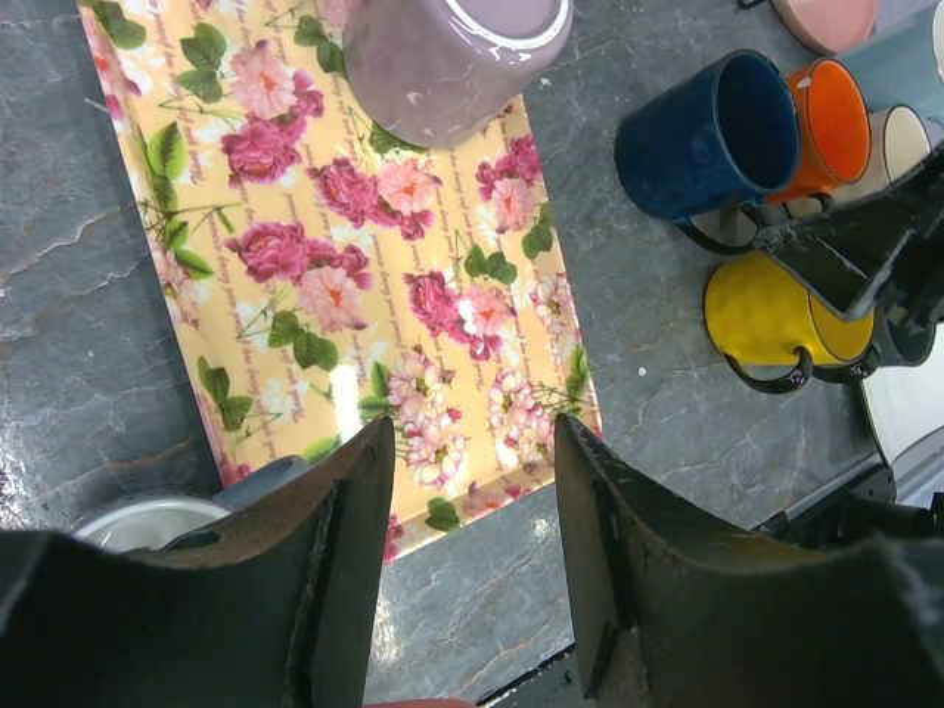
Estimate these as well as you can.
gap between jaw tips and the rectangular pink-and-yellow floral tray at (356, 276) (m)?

Approximately 0.164 m

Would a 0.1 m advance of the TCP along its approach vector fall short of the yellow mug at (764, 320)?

Yep

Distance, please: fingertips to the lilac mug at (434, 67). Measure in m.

Approximately 0.179 m

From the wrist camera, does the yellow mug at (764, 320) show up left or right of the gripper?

Right

